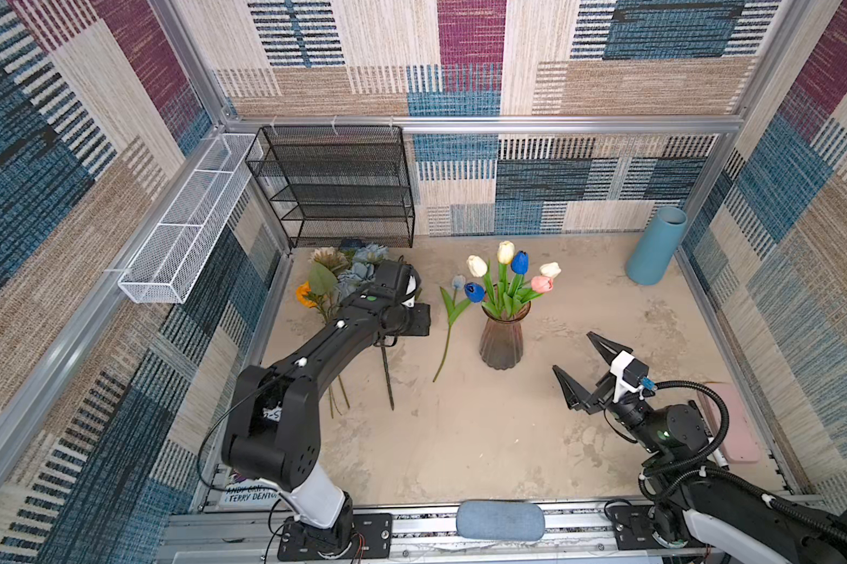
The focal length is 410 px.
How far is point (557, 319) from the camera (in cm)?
105.4
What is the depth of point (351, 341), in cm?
58.1
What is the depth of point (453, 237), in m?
1.273
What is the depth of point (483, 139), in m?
1.035
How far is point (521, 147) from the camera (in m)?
1.060
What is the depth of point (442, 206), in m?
1.195
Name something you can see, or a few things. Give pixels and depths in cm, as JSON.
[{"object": "pink tulip", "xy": [539, 284], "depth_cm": 74.2}, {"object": "red ribbed glass vase", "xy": [501, 347], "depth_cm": 92.6}, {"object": "white tulip", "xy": [550, 269], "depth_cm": 83.9}, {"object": "teal cylindrical vase", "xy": [654, 257], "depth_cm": 106.7}, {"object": "black wire shelf rack", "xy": [321, 182], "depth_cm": 112.0}]
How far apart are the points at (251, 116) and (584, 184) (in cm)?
86.5
